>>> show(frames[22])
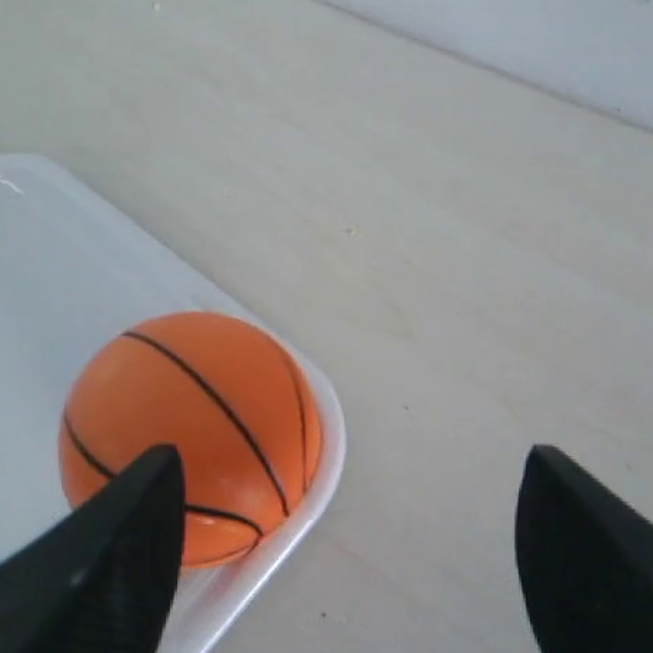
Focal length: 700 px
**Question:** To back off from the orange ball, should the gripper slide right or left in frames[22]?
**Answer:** right

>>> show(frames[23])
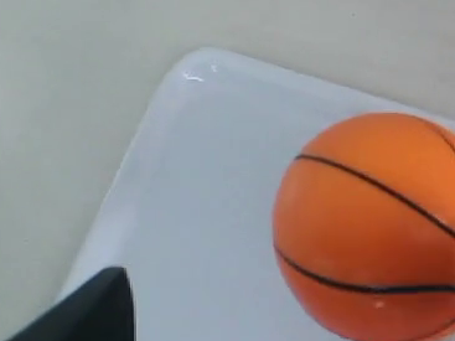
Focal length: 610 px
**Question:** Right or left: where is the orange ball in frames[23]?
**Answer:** right

